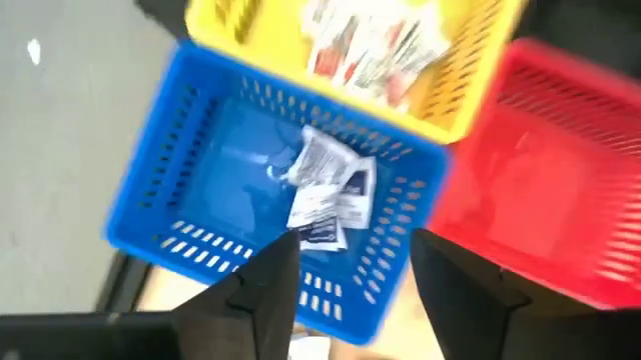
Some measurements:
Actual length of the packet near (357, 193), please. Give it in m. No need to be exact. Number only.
0.05
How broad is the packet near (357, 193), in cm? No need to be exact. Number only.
2
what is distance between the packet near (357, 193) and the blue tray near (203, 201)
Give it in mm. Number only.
101
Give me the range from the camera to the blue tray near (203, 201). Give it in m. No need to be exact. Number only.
0.21
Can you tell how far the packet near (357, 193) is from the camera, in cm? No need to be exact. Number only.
21
